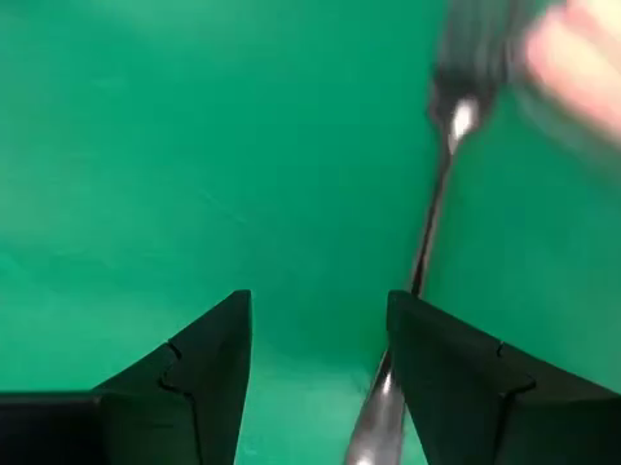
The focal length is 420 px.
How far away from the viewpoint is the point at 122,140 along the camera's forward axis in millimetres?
203

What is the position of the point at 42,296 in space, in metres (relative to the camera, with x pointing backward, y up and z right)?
(-0.202, -0.033, -0.136)

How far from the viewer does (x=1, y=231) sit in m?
0.215

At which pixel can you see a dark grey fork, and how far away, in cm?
(421, 246), 16.2 cm

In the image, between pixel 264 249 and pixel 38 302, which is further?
pixel 38 302

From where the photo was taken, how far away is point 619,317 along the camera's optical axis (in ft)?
0.471

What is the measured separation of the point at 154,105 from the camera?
201mm

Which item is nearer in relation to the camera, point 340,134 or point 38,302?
point 340,134

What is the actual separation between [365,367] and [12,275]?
0.613 feet

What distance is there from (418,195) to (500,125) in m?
0.039

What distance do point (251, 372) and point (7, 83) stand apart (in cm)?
21.8

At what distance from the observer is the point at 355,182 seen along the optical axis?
0.172 m

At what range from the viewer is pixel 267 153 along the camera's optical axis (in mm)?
184

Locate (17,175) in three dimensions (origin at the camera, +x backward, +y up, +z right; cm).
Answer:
(-21.7, 3.2, -16.1)

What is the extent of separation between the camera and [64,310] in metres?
0.198

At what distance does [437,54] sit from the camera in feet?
0.564

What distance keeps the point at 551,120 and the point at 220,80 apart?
5.44 inches

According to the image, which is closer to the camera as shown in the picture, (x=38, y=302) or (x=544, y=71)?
(x=544, y=71)
